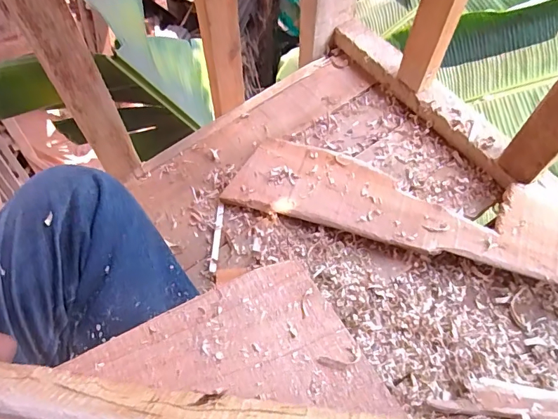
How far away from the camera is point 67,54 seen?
476 millimetres

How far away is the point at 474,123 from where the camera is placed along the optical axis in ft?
2.137

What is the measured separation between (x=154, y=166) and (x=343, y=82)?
34.5 cm

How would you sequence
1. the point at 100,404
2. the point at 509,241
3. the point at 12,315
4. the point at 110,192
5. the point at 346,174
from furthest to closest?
the point at 346,174
the point at 509,241
the point at 110,192
the point at 12,315
the point at 100,404

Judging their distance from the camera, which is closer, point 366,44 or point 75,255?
point 75,255

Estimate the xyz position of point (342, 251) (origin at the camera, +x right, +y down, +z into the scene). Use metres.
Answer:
(0.086, 0.057, 0.605)

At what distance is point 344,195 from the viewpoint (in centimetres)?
61.5

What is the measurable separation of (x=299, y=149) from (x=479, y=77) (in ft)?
3.340

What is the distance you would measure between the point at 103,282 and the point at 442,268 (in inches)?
16.88

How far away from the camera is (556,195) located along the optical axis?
595 mm

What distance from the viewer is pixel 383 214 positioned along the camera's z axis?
59.7 centimetres

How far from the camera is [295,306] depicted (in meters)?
0.400

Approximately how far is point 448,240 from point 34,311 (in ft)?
1.546

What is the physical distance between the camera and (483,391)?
1.635ft

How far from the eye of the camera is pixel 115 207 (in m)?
0.386

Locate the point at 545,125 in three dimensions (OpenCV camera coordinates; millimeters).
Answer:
(312, -99, 537)

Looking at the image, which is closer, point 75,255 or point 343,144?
point 75,255

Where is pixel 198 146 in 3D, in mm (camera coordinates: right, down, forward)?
(-129, -100, 696)

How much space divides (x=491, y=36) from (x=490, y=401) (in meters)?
1.154

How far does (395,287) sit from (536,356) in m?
0.172

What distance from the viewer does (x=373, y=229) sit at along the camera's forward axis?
589 millimetres

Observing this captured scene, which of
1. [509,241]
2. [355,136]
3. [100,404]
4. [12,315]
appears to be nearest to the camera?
[100,404]

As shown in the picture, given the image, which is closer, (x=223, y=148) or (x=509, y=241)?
(x=509, y=241)
